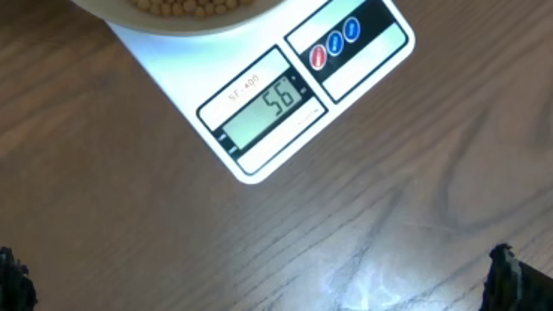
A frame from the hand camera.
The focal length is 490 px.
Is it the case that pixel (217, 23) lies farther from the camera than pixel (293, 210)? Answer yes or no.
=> No
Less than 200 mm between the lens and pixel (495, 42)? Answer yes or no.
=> No
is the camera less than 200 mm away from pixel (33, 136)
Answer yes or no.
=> No
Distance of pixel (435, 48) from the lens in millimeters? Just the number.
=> 337
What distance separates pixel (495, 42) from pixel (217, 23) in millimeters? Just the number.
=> 207
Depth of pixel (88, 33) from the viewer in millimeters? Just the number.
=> 309
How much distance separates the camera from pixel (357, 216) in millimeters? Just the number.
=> 334
